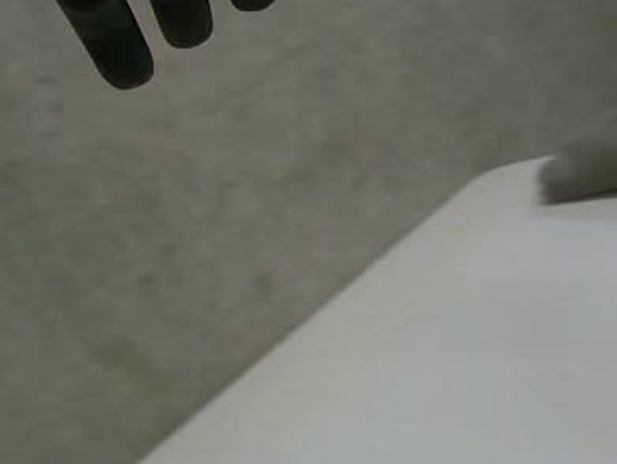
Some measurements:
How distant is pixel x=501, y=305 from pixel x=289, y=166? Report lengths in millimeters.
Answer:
371 mm
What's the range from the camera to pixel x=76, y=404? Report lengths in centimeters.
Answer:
64.0 cm
